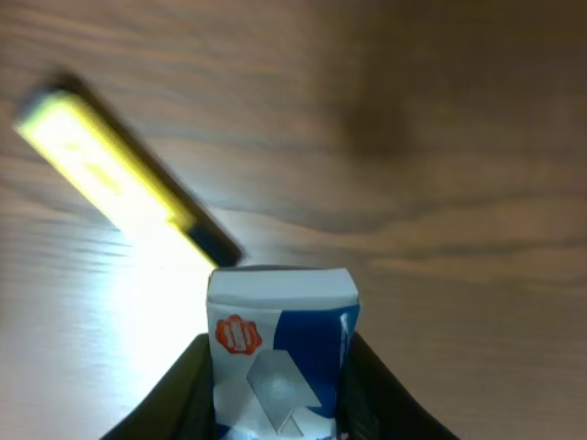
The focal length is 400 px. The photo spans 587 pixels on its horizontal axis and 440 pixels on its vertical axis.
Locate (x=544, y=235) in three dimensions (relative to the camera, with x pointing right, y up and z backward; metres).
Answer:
(0.117, -0.007, -0.190)

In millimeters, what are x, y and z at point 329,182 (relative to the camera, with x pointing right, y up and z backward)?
(16, 17, -180)

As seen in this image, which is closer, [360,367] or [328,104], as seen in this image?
[360,367]

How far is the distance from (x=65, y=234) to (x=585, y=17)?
0.796 ft

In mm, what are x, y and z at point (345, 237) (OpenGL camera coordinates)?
(24, -8, -188)

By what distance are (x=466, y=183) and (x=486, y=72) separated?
0.154ft

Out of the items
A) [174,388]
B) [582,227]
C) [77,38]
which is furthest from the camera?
[582,227]

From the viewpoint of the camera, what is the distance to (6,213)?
0.597 ft

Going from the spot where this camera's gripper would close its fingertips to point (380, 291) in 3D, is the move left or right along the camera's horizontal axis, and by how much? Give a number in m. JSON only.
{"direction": "right", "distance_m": 0.048}

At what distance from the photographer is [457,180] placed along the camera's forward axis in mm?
181

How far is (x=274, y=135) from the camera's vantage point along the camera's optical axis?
6.82 inches

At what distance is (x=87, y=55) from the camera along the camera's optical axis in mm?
161

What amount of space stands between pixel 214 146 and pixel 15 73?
91mm

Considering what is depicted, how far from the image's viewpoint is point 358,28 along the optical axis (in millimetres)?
161

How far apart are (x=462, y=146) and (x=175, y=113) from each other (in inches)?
4.95

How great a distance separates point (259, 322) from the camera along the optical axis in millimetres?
75

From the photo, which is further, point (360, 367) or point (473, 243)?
point (473, 243)

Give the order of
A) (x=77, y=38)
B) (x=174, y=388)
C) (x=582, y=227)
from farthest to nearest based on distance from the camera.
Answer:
(x=582, y=227)
(x=77, y=38)
(x=174, y=388)

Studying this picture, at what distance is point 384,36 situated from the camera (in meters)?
0.162

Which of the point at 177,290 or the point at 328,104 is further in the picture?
the point at 177,290

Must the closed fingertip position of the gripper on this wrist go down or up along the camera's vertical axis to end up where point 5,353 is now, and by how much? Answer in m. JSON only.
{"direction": "down", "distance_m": 0.039}

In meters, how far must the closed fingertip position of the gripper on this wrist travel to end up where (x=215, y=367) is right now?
0.020

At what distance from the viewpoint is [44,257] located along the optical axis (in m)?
0.189

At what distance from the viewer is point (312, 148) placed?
0.575ft

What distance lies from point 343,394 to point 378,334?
12.9cm

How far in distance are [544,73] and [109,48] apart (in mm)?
181

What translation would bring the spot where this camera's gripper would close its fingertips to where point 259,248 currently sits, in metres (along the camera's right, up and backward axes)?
(-0.011, 0.021, -0.095)
